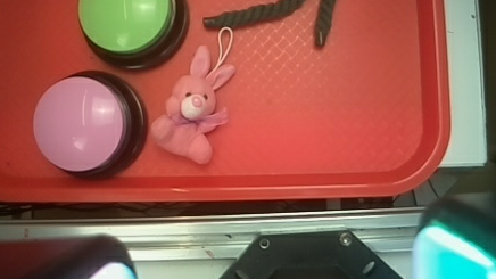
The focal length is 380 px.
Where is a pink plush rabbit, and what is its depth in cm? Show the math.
Location: (179, 131)
Edges: (174, 153), (224, 65)
Apparent size = √((224 − 174)² + (153 − 65)²) = 101 px
Actual size ≈ 8.0 cm
Depth = focal length × actual size ÷ apparent size = 380 × 8.0 ÷ 101 = 30.1 cm
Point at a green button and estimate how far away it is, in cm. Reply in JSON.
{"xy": [126, 5], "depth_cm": 27.5}
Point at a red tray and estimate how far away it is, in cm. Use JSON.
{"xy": [340, 120], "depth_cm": 30.9}
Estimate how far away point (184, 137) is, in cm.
28.1
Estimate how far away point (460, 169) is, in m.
0.314
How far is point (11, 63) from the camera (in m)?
0.302
